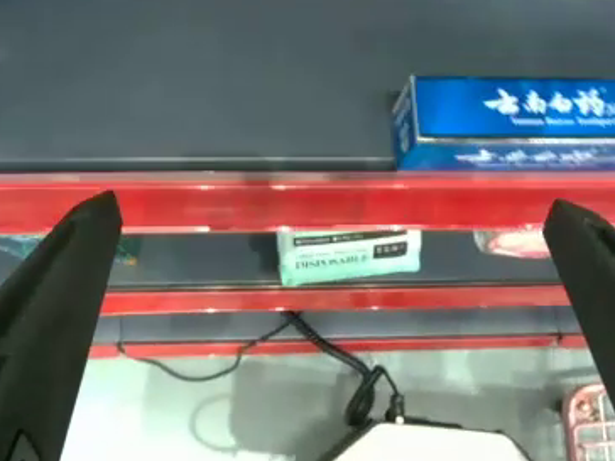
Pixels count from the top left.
Judging from the image, how far is pixel (266, 362) from pixel (558, 237), in mm?
1083

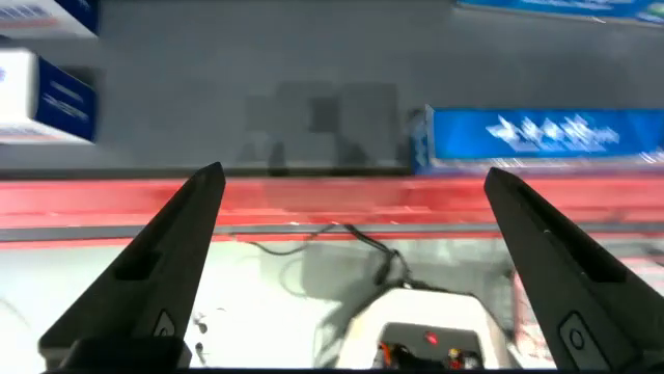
Judging from the image, how far is pixel (442, 262) from pixel (509, 77), in mm?
991

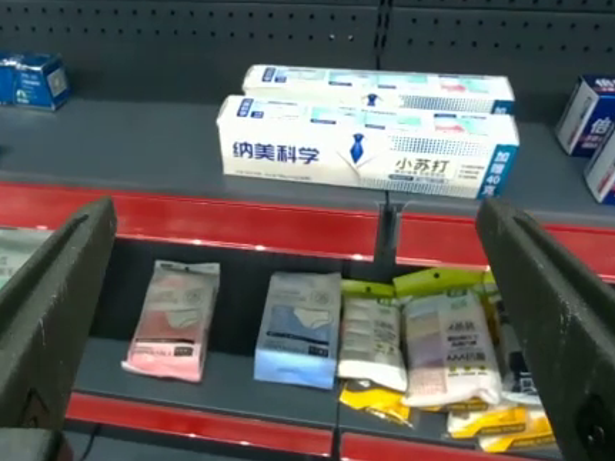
Judging from the image, how far is pixel (433, 283) from pixel (610, 246), in mm?
438

